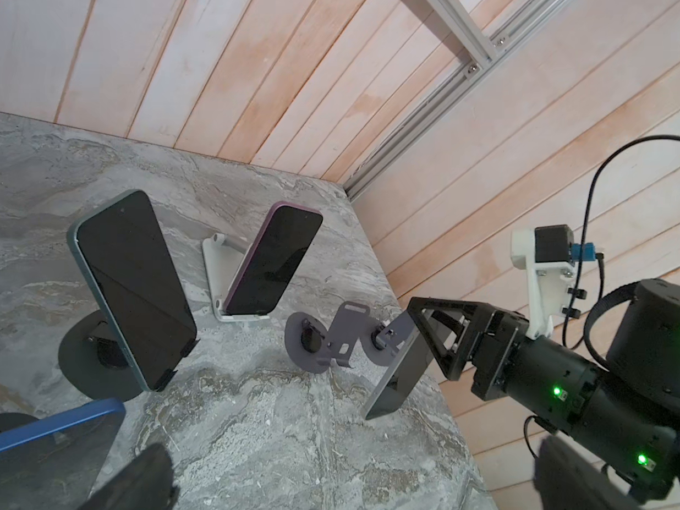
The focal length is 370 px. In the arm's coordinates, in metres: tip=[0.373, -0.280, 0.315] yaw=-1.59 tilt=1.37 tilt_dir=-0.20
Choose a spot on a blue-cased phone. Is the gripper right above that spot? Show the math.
Blue-cased phone: at (18, 468)
Spot straight below the gripper: below the image
Offset right in the image ≈ -0.061 m
Offset up in the image ≈ 0.027 m
Image right, in the arm's axes = (cos(yaw), sin(yaw)) = (cos(-1.59), sin(-1.59)) = (-0.019, -1.000)
Image up, in the arm's axes = (-sin(yaw), cos(yaw)) = (1.000, -0.019)
Move = offset right × image right + offset up × image up = -0.061 × (-0.019, -1.000) + 0.027 × (1.000, -0.019) = (0.028, 0.060) m
Target = tip + move = (0.373, -0.280) + (0.028, 0.060) = (0.401, -0.220) m
Distance to move = √(0.028² + 0.060²) = 0.066 m
Lined up (within 0.02 m)? 0.066 ≥ 0.02, so no
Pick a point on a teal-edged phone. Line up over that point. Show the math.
Teal-edged phone: at (133, 285)
Spot straight below the gripper: below the image
Offset right in the image ≈ -0.053 m
Offset up in the image ≈ 0.158 m
Image right, in the arm's axes = (cos(yaw), sin(yaw)) = (cos(-1.59), sin(-1.59)) = (-0.019, -1.000)
Image up, in the arm's axes = (-sin(yaw), cos(yaw)) = (1.000, -0.019)
Move = offset right × image right + offset up × image up = -0.053 × (-0.019, -1.000) + 0.158 × (1.000, -0.019) = (0.159, 0.050) m
Target = tip + move = (0.373, -0.280) + (0.159, 0.050) = (0.532, -0.230) m
Distance to move = √(0.159² + 0.050²) = 0.167 m
Already lined up (within 0.02 m)? 0.167 ≥ 0.02, so no
